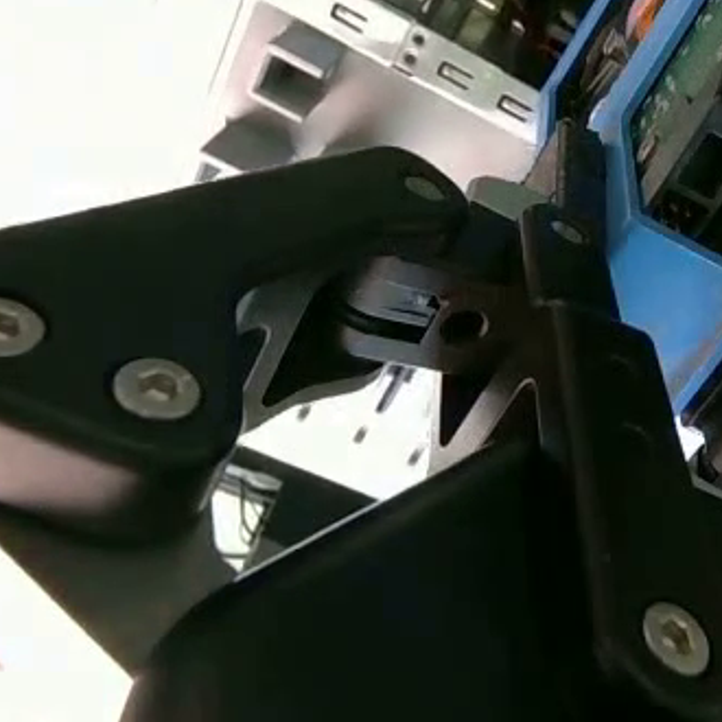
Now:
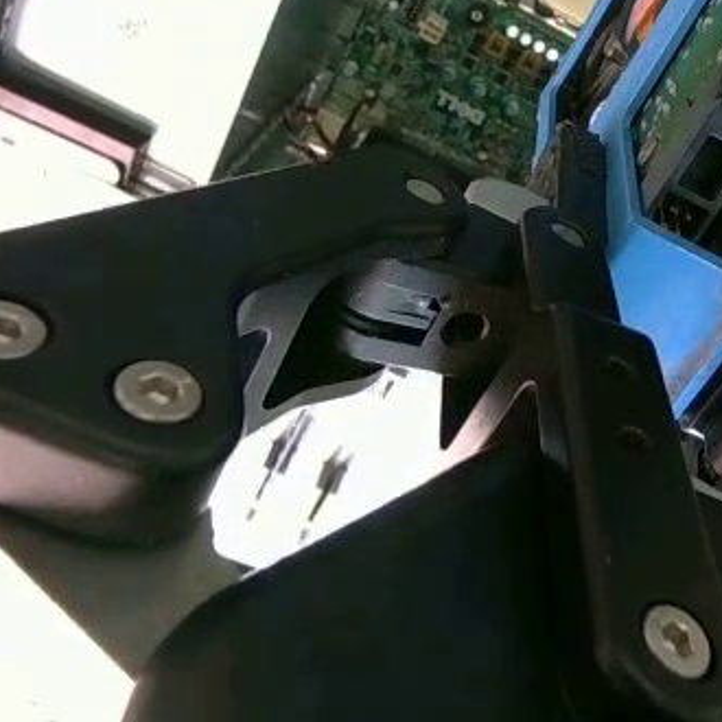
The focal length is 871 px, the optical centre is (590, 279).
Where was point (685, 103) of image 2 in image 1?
moved
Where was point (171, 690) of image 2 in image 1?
on the gripper
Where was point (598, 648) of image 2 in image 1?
on the gripper
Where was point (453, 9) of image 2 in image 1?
out of view
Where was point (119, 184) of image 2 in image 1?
out of view
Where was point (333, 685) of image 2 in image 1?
on the gripper
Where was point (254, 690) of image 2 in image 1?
on the gripper
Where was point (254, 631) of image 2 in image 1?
on the gripper
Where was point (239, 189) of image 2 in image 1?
on the gripper
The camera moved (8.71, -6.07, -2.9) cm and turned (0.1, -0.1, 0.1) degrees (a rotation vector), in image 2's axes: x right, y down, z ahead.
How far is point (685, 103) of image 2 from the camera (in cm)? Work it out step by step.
Same point in image 1: it moved, so can't triangulate
Estimated depth ~ 14.0 cm
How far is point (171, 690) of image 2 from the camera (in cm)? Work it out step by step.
Same point in image 1: it moves with the camera, so can't triangulate
Estimated depth ~ 5.6 cm
